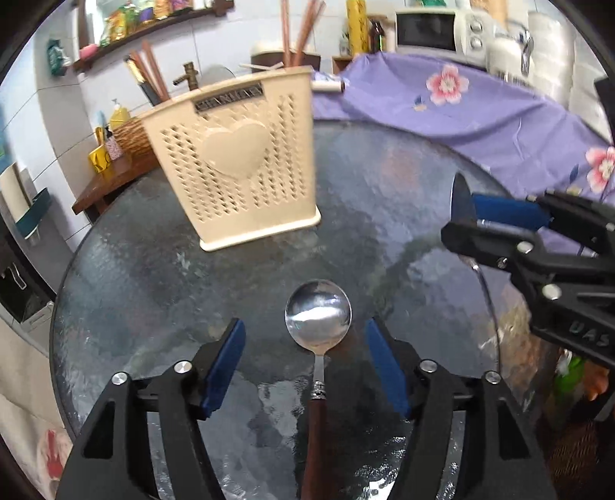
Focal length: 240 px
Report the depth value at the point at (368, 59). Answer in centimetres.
About 74.8 centimetres.
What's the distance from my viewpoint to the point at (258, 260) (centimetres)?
About 22.3 centimetres.
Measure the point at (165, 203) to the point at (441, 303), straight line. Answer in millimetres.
About 405 millimetres.
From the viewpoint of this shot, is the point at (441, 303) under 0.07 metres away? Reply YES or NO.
NO.
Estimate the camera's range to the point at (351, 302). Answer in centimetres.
About 18.2 centimetres.
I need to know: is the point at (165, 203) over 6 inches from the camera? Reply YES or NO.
YES.
